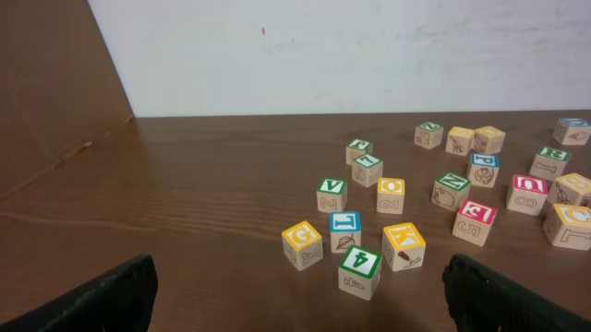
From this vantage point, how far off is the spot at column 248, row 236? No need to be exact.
13in.
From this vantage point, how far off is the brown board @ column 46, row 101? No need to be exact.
20in.
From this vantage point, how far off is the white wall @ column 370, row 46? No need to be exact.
21in.
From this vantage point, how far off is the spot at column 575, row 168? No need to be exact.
15in.
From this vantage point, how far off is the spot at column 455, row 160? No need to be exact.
17in.
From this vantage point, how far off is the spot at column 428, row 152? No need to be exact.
18in.
